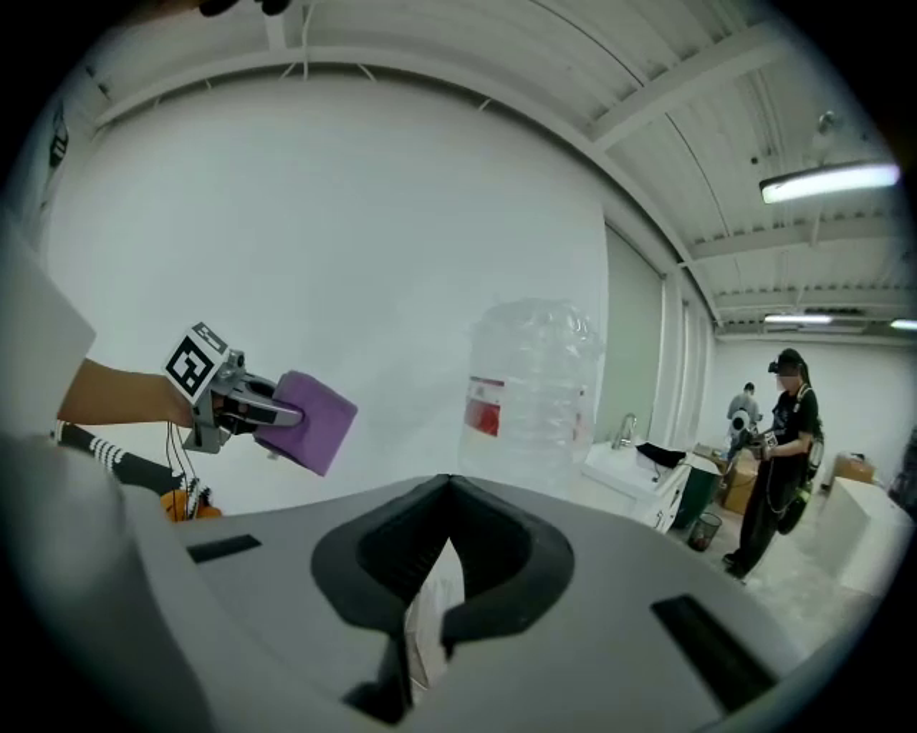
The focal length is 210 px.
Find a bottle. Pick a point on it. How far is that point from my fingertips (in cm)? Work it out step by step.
Where the fingertips would meet: pixel (444, 468), depth ~ 10.7 cm
Bottle: pixel (538, 388), depth ~ 34.3 cm
Forward = object depth - fingertip depth = 34.3 - 10.7 = 23.6 cm
Right of the fingertips ~ 14.0 cm
Down from the fingertips ~ -1.8 cm
Straight-line distance = sqrt(forward**2 + right**2 + down**2) = sqrt(23.6**2 + 14.0**2 + (-1.8)**2) = 27.5 cm
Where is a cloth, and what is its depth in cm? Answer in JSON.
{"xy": [313, 420], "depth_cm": 26.9}
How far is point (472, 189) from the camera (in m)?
0.78
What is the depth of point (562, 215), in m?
0.95
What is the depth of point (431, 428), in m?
0.77
